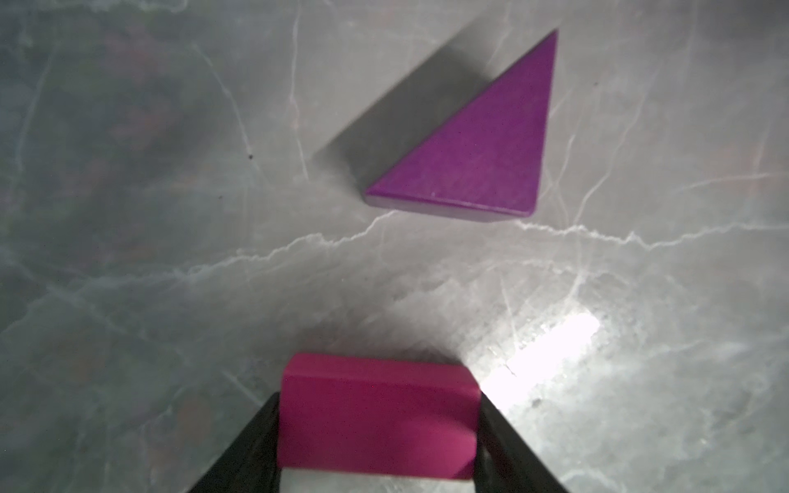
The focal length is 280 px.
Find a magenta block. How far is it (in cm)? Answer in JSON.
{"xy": [374, 416], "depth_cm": 8.2}
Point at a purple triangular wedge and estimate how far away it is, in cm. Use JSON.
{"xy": [469, 175], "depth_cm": 7.0}
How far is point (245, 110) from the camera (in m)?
0.095
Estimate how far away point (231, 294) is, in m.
0.097
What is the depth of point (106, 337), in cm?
9.8
